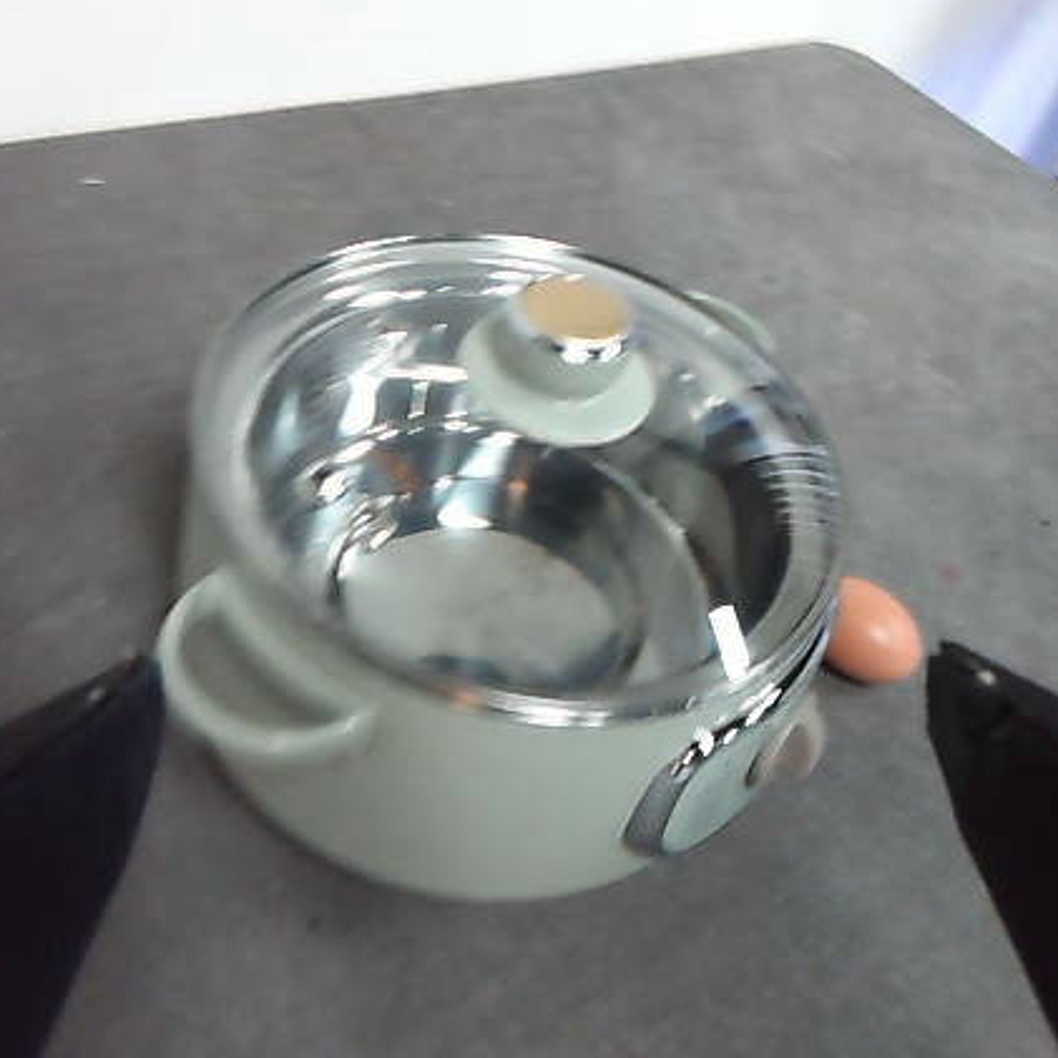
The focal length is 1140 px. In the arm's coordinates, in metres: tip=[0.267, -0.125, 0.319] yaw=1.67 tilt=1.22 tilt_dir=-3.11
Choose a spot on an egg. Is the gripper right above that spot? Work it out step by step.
Egg: at (875, 644)
Where the gripper would land: below the picture
Offset right in the picture ≈ 0.205 m
Offset up in the picture ≈ 0.257 m
Picture right, in the arm's axes = (cos(yaw), sin(yaw)) = (cos(1.67), sin(1.67)) = (-0.099, 0.995)
Picture up, in the arm's axes = (-sin(yaw), cos(yaw)) = (-0.995, -0.099)
Move = offset right × picture right + offset up × picture up = 0.205 × (-0.099, 0.995) + 0.257 × (-0.995, -0.099) = (-0.276, 0.179) m
Goal = tip + move = (0.267, -0.125) + (-0.276, 0.179) = (-0.009, 0.054) m
Length of the move = √((-0.276)² + 0.179²) = 0.329 m
Lined up (within 0.02 m)? 0.329 ≥ 0.02, so no
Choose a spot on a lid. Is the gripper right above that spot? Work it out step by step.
Lid: at (531, 473)
Where the gripper would land: below the picture
Offset right in the picture ≈ 0.039 m
Offset up in the picture ≈ 0.308 m
Picture right, in the arm's axes = (cos(yaw), sin(yaw)) = (cos(1.67), sin(1.67)) = (-0.099, 0.995)
Picture up, in the arm's axes = (-sin(yaw), cos(yaw)) = (-0.995, -0.099)
Move = offset right × picture right + offset up × picture up = 0.039 × (-0.099, 0.995) + 0.308 × (-0.995, -0.099) = (-0.310, 0.008) m
Goal = tip + move = (0.267, -0.125) + (-0.310, 0.008) = (-0.043, -0.117) m
Length of the move = √((-0.310)² + 0.008²) = 0.310 m
Lined up (within 0.02 m)? 0.310 ≥ 0.02, so no
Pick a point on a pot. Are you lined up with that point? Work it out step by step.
Pot: at (496, 632)
Where the gripper would land: below the picture
Offset right in the picture ≈ 0.029 m
Offset up in the picture ≈ 0.235 m
Picture right, in the arm's axes = (cos(yaw), sin(yaw)) = (cos(1.67), sin(1.67)) = (-0.099, 0.995)
Picture up, in the arm's axes = (-sin(yaw), cos(yaw)) = (-0.995, -0.099)
Move = offset right × picture right + offset up × picture up = 0.029 × (-0.099, 0.995) + 0.235 × (-0.995, -0.099) = (-0.237, 0.006) m
Goal = tip + move = (0.267, -0.125) + (-0.237, 0.006) = (0.030, -0.119) m
Length of the move = √((-0.237)² + 0.006²) = 0.237 m
Lined up (within 0.02 m)? 0.237 ≥ 0.02, so no
